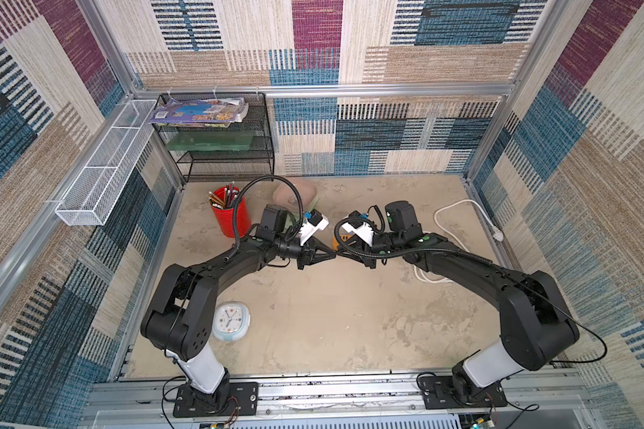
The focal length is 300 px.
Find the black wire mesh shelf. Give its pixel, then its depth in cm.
(243, 149), 95.1 cm
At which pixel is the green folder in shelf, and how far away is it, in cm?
(184, 140), 100.8 cm
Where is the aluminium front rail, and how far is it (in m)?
(115, 409), 0.740 m
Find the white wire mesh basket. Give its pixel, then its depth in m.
(85, 202), 0.706 m
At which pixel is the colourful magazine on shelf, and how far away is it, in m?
(220, 112), 0.830 m
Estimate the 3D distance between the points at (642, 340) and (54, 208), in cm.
124.5
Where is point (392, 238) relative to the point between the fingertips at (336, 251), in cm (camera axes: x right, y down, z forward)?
13.2, -4.1, -6.9
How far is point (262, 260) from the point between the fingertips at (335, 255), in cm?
22.4
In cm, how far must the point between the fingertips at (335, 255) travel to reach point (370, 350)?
27.6
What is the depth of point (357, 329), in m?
0.864
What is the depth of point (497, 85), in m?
0.959
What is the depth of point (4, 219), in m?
0.560
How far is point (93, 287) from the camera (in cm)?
78.8
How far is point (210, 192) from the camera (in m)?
0.954
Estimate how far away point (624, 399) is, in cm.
66.5
